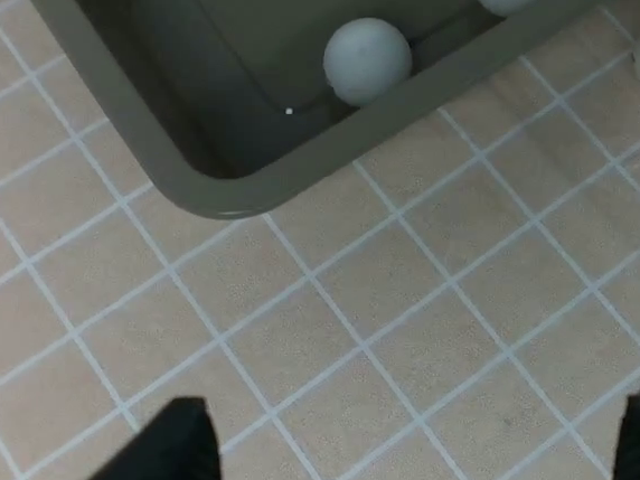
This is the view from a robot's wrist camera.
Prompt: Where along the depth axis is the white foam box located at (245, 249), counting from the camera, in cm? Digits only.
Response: white foam box not visible

Prompt: Could you tell me how far apart the surface at (206, 223) and the surface at (521, 337) really are, in cm? Digits only.
Response: 15

Prompt: What depth does the camera see the box located at (229, 193) at, in cm? Digits only.
Response: 37

Prompt: Find the distance between the surface at (392, 367) and the camera. Measure in cm. Digits only.
Response: 43

